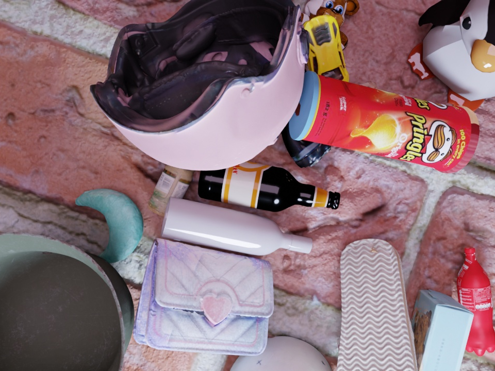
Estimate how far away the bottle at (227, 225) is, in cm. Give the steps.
Opposite edges: (163, 216), (312, 246)
Actual size across the line of sight ≈ 19.7 cm
Size in pixels = √((312 - 163)² + (246 - 216)²) = 152 px
Focal length ≈ 470 px
Distance = focal length × actual size / size in pixels = 470 × 19.7 / 152 = 60.9 cm
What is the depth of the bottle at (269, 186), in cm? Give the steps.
Opposite edges: (199, 176), (340, 200)
Actual size across the line of sight ≈ 18.7 cm
Size in pixels = √((340 - 199)² + (200 - 176)²) = 143 px
Distance = focal length × actual size / size in pixels = 470 × 18.7 / 143 = 61.5 cm
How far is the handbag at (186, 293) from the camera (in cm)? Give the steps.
Opposite edges: (141, 289), (271, 314)
Actual size across the line of sight ≈ 16.4 cm
Size in pixels = √((271 - 141)² + (314 - 289)²) = 132 px
Distance = focal length × actual size / size in pixels = 470 × 16.4 / 132 = 58.4 cm
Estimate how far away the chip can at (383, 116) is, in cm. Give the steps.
Opposite edges: (298, 105), (476, 146)
Actual size across the line of sight ≈ 22.3 cm
Size in pixels = √((476 - 298)² + (146 - 105)²) = 183 px
Distance = focal length × actual size / size in pixels = 470 × 22.3 / 183 = 57.3 cm
